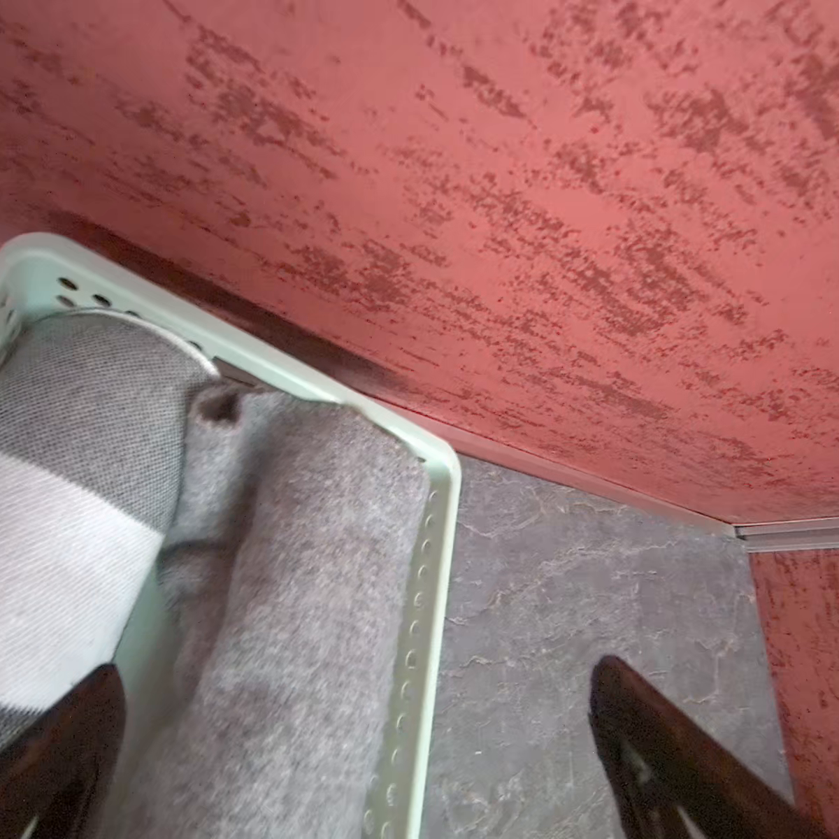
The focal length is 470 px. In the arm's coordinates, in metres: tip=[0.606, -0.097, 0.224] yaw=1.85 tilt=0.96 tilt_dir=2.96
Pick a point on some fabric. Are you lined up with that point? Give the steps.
Fabric: pixel (296, 528)
Spot straight below the gripper: (160, 630)
Error right in the picture ≈ 0.034 m
Error up in the picture ≈ 0.043 m
Picture right, in the arm's axes = (cos(yaw), sin(yaw)) = (cos(1.85), sin(1.85)) = (-0.276, 0.961)
Picture up, in the arm's axes = (-sin(yaw), cos(yaw)) = (-0.961, -0.276)
Move = error right · picture right + error up · picture up = 0.034 · (-0.276, 0.961) + 0.043 · (-0.961, -0.276) = (-0.051, 0.021) m
New position = tip + move = (0.606, -0.097) + (-0.051, 0.021) = (0.555, -0.076) m
Length of the move = √((-0.051)² + 0.021²) = 0.055 m
Lined up (within 0.02 m)? 0.055 ≥ 0.02, so no
